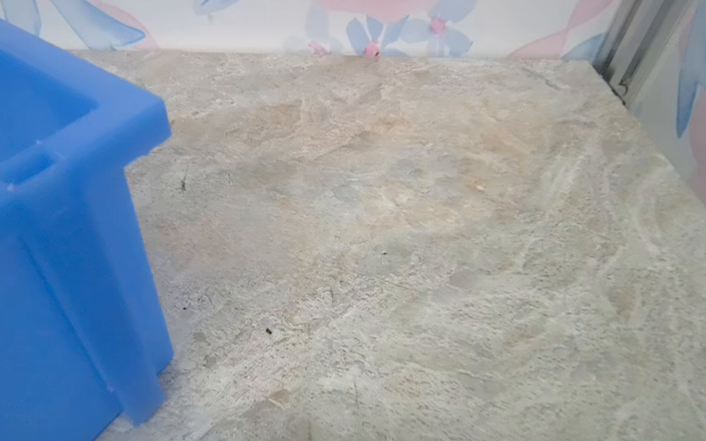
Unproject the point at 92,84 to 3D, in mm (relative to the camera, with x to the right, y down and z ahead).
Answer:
(-68, -33, 118)

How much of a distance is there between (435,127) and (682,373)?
0.193 metres

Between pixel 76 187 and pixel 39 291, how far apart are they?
0.031 metres

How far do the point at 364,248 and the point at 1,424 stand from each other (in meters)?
0.173

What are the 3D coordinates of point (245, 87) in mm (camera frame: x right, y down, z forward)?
(-82, -91, 350)

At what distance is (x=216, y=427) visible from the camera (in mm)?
170

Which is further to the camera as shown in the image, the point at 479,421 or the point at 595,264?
the point at 595,264

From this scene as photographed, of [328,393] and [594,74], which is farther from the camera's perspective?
[594,74]

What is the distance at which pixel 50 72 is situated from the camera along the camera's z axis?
4.80 inches

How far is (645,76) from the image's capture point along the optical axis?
1.467 feet

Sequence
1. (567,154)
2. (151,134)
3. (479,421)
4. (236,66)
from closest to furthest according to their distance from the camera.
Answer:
1. (151,134)
2. (479,421)
3. (567,154)
4. (236,66)

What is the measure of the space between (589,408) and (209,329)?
16.5 centimetres

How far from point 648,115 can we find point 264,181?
35.6 cm

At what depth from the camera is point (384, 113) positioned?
1.115 ft

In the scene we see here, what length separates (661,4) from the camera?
16.53 inches

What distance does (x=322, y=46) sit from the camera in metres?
0.431

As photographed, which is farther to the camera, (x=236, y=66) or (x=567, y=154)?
(x=236, y=66)

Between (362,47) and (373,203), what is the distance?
8.38 inches

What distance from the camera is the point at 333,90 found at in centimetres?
35.6

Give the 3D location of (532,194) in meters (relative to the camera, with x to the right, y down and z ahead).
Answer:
(0.105, -0.012, 0.292)

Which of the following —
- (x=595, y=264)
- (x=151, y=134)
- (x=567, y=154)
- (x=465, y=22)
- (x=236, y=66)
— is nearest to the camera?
(x=151, y=134)

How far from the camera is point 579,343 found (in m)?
0.219

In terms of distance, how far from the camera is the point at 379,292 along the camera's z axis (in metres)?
0.227
